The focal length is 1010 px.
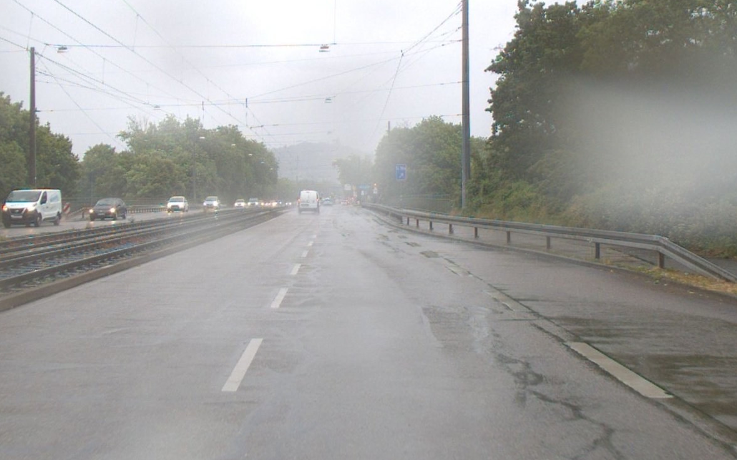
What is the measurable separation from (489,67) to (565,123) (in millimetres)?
4714

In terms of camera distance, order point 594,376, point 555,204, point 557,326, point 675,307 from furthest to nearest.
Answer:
point 555,204
point 675,307
point 557,326
point 594,376

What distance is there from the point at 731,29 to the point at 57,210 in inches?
1485

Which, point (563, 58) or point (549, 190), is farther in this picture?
point (563, 58)

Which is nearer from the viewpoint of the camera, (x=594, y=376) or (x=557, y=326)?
(x=594, y=376)

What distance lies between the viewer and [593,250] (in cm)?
2760

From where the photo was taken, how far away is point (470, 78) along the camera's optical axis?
195 ft

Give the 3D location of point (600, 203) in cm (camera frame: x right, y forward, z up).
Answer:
(776, 3376, 85)

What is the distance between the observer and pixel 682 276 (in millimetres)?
19130

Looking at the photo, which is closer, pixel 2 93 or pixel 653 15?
pixel 653 15

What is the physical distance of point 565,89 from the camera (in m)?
46.1

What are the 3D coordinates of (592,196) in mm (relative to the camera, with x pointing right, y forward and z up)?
(7714, 34708, 1102)

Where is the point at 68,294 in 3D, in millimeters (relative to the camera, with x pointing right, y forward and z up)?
(-4623, 15564, -949)

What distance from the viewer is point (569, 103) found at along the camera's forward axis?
180ft

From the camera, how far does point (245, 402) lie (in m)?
7.64

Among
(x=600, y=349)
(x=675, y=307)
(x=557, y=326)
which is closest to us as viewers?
(x=600, y=349)

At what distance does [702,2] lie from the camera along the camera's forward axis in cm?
3282

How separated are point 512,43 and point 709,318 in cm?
3616

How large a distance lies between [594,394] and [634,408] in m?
0.57

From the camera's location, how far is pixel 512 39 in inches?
1909

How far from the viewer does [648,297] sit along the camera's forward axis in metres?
16.1

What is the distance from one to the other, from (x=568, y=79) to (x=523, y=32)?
3.03 m

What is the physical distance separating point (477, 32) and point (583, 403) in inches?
2093
